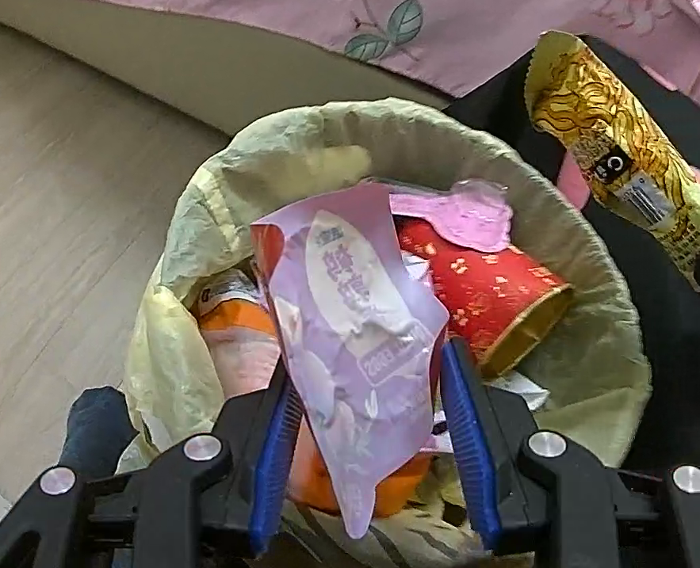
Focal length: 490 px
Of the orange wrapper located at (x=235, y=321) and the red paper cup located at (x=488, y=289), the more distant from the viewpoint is the red paper cup.
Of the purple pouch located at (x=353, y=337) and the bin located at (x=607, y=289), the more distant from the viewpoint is the bin.
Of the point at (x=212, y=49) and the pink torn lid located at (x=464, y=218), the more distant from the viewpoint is the point at (x=212, y=49).
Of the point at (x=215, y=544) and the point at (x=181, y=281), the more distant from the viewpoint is the point at (x=181, y=281).
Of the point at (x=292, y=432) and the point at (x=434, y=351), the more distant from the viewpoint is the point at (x=434, y=351).
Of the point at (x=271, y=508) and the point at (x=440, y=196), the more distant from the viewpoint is the point at (x=440, y=196).
